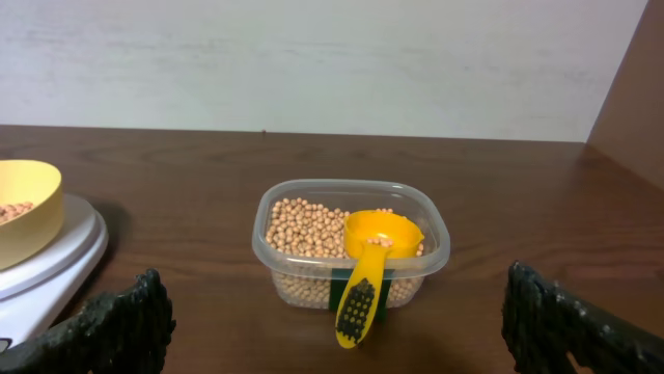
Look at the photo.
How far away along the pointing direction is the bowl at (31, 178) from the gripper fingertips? 0.209 metres
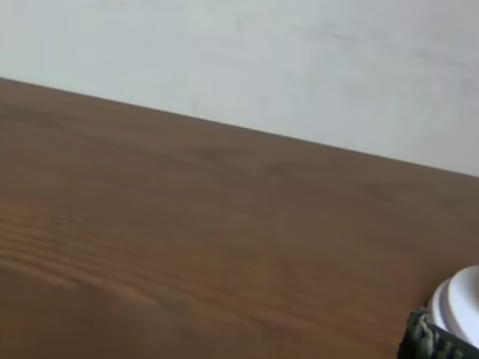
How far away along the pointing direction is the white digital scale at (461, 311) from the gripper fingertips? 0.172 metres
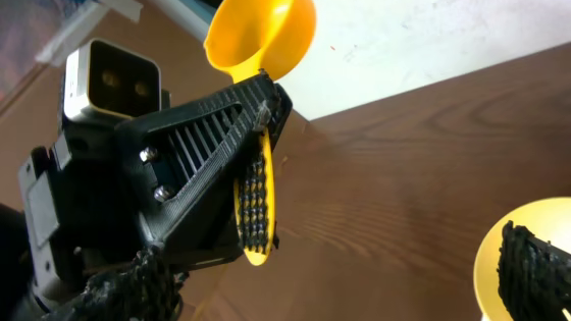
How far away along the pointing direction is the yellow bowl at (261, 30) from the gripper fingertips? 0.135 metres
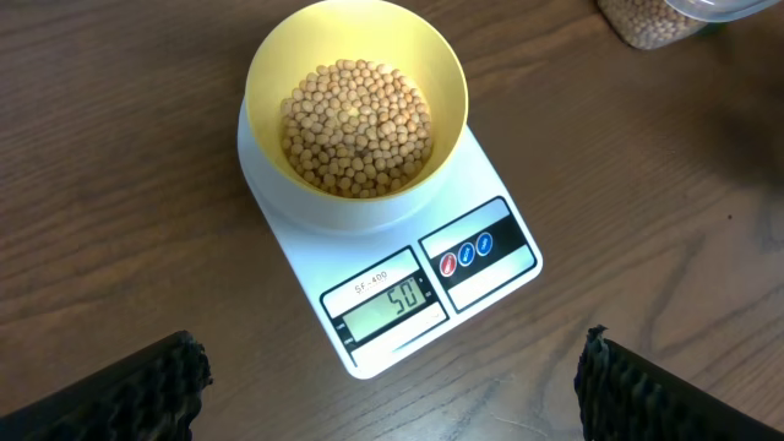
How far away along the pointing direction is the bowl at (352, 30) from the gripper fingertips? 0.189 metres
